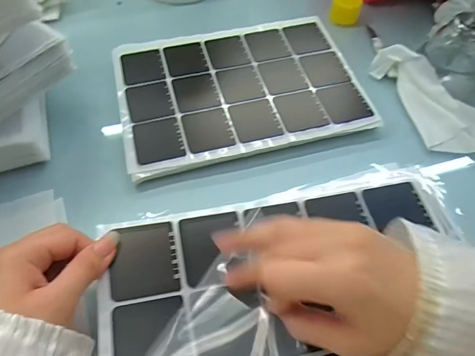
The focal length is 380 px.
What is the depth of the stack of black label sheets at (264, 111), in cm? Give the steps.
Edges: (120, 117), (347, 63)
True span ~ 27.5 cm
Span in the image = sqrt((347 - 120)**2 + (117 - 63)**2) = 233 px
Distance = focal length * true span / span in the image = 380 * 27.5 / 233 = 44.8 cm
